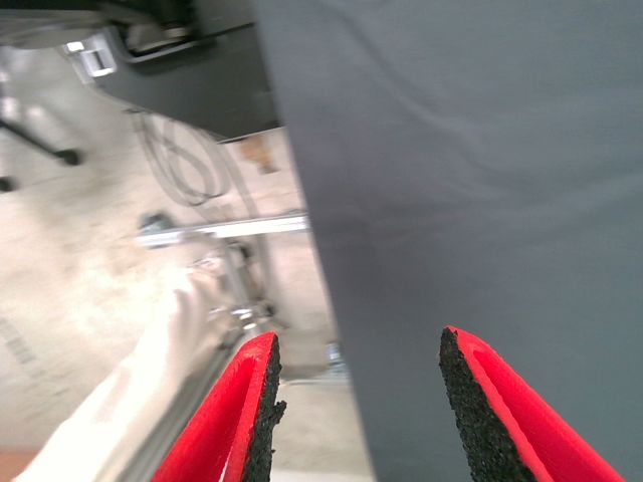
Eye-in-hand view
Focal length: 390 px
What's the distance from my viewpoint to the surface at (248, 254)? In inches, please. 56.4
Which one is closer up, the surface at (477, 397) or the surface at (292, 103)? surface at (477, 397)
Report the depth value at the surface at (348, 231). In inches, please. 12.2
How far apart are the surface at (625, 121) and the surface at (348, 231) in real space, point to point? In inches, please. 7.6
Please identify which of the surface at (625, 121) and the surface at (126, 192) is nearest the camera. surface at (625, 121)
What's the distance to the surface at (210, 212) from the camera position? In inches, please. 54.0
